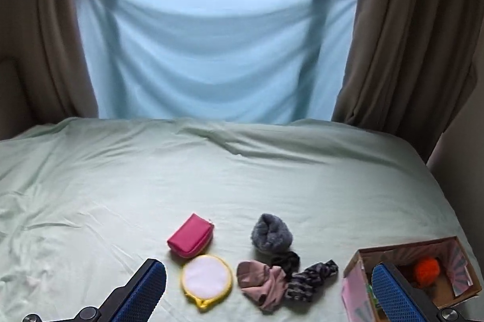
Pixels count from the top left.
1. If a crop mistakenly cut the orange pom-pom out of the photo, which half was kept, right or left?
left
2. To list the grey sock @ [271, 236] after the orange pom-pom when naming things across the image from one edge to the other, which edge, left or right, do you begin at?
right
3. From the camera's view, is the claim 'the magenta leather pouch is not left of the grey sock @ [271, 236]' mistaken?
yes
4. From the point of view of a person staring straight into this camera, is the cardboard box @ [456, 285] toward their right or left?
left
